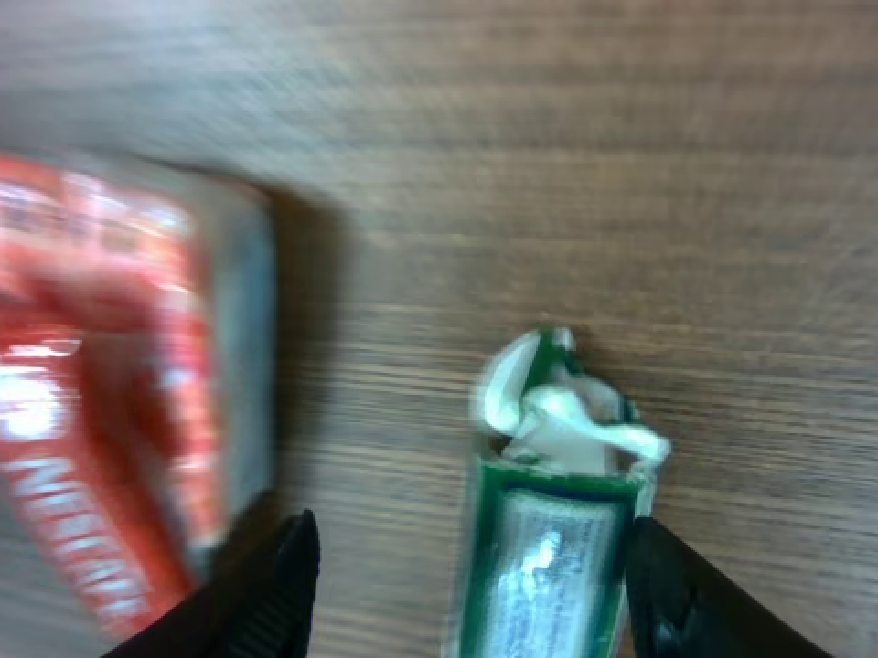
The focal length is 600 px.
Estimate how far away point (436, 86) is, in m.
0.110
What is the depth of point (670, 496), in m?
0.122
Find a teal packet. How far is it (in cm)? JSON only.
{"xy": [569, 459], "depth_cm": 9.2}
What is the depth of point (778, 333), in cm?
10.8
